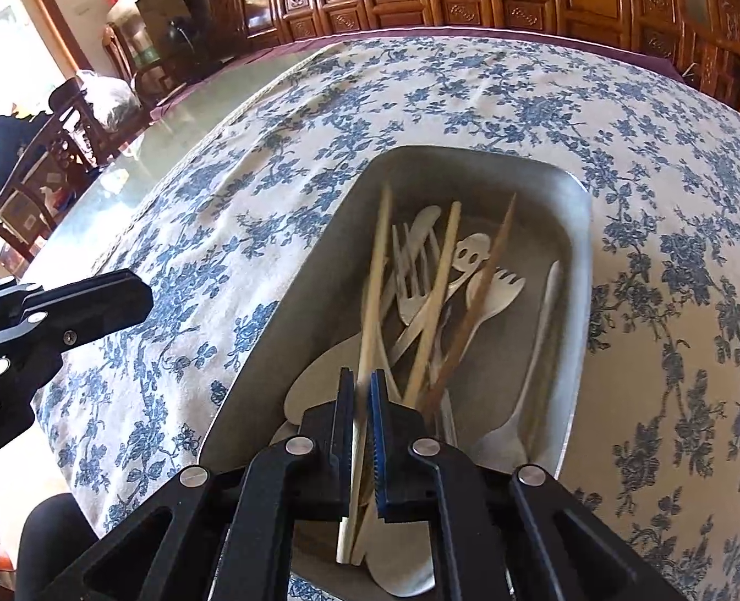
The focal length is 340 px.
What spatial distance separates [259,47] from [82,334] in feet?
5.858

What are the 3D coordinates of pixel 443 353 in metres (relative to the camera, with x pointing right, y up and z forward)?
(0.035, -0.025, 0.157)

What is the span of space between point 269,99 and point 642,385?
55.2cm

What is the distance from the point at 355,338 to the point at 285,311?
0.160 ft

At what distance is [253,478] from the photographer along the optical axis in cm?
6.6

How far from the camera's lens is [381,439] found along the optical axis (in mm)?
85

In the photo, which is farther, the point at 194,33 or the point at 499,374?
the point at 194,33

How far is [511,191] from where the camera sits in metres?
0.178

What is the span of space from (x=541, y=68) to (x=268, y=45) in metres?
1.479

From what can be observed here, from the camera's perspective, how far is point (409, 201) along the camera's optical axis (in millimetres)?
212

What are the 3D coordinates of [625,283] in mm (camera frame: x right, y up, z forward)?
(157, 10, 164)

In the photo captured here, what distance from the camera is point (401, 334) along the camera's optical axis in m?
0.169

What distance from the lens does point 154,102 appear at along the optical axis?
3.880 ft

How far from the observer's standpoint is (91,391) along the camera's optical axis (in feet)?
0.691

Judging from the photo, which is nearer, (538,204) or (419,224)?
(538,204)

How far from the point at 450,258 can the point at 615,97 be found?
1.179 ft

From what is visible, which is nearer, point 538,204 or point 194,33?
point 538,204

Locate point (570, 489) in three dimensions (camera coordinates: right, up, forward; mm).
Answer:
(93, -87, 118)

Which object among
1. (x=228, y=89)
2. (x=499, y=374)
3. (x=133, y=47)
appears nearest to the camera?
(x=499, y=374)

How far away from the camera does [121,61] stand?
1080 mm

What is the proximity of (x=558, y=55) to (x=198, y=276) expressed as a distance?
0.578 m

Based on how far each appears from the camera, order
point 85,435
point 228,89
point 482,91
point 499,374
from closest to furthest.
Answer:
point 499,374 < point 85,435 < point 482,91 < point 228,89

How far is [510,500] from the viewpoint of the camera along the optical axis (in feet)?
0.211
